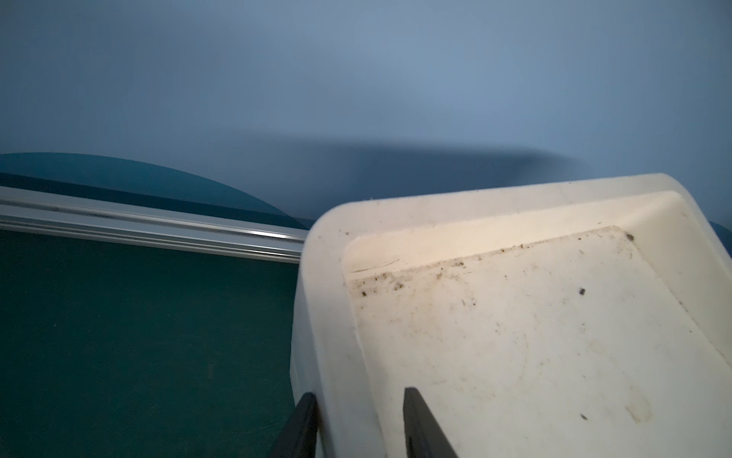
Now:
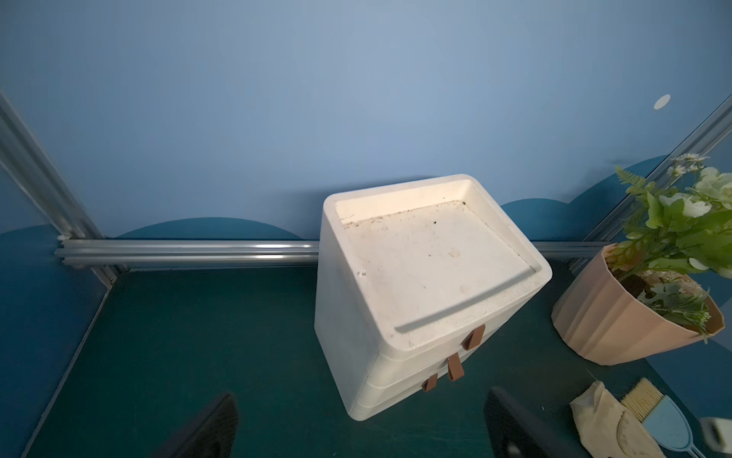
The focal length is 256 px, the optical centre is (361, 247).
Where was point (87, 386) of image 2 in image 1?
out of view
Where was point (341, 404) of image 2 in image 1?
out of view
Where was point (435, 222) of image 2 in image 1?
[582, 291]
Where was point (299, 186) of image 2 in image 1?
[283, 129]
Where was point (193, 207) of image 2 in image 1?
[75, 135]
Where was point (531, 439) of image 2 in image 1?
on the gripper
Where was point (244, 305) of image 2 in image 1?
[180, 315]
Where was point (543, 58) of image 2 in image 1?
out of view
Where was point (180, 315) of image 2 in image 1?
[67, 323]
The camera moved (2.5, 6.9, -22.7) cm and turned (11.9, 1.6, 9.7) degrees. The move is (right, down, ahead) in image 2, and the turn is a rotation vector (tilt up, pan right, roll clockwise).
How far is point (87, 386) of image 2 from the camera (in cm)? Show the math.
Match in image 1: out of view, so can't triangulate
Depth by eye ≈ 38.1 cm
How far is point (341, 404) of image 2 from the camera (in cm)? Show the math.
Match in image 1: out of view, so can't triangulate
Depth by eye ≈ 42.3 cm
